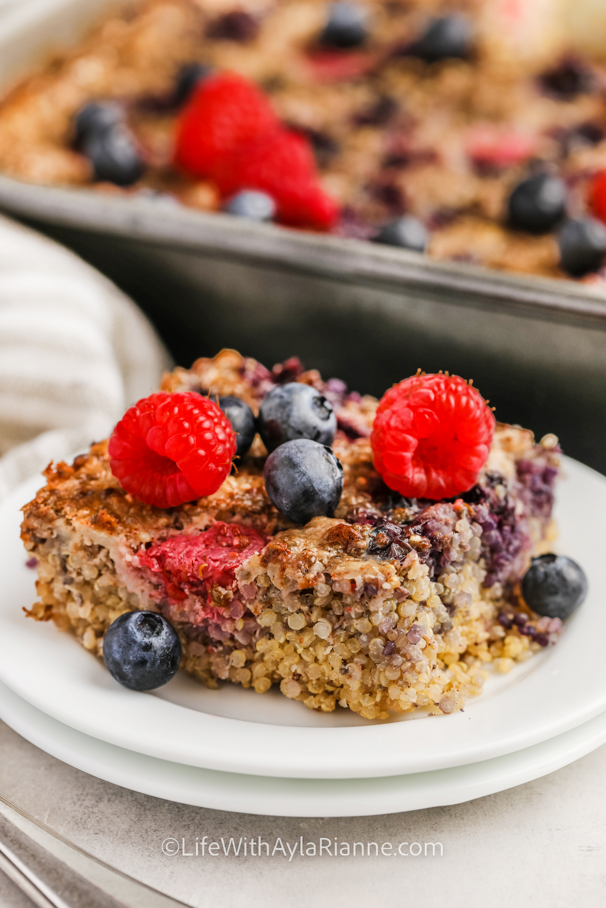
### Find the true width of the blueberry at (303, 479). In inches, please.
0.6 inches

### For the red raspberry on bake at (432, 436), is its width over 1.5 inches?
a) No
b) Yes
a

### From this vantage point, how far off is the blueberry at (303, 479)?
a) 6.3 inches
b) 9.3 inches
b

